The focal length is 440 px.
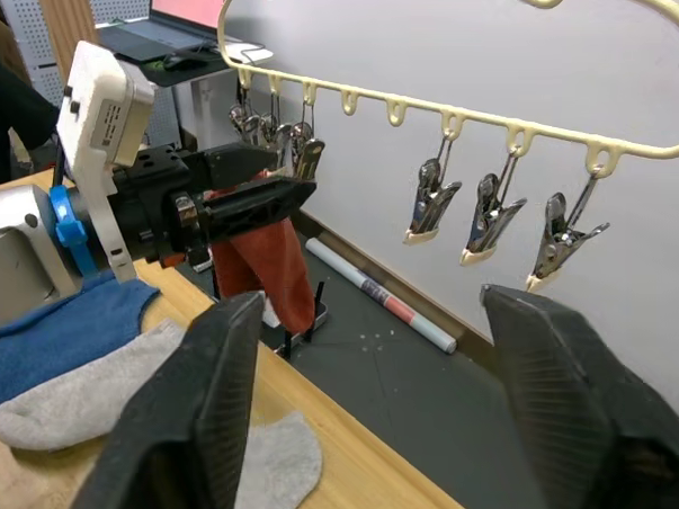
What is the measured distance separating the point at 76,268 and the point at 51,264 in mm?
15

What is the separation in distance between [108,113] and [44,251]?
0.076 metres

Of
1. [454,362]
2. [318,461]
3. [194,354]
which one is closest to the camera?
[194,354]

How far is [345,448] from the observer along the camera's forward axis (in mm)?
336

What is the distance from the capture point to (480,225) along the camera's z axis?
0.724 ft

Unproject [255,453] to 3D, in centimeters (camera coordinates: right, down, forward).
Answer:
(-6.4, 15.1, 33.0)

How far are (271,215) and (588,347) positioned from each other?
0.211m

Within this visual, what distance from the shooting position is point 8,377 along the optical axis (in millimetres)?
360

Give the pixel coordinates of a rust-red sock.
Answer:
(264, 269)

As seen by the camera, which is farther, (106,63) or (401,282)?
(401,282)

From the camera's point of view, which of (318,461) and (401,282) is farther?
(401,282)

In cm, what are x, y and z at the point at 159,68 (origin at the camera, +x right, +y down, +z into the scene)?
(-44.6, -46.2, 107.0)

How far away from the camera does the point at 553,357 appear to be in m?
0.073

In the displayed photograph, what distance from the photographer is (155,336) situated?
0.408 metres

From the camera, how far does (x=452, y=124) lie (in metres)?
0.220

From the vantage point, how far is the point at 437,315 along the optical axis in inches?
50.33

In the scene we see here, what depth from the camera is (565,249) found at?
0.193m

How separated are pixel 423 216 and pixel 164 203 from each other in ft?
0.463
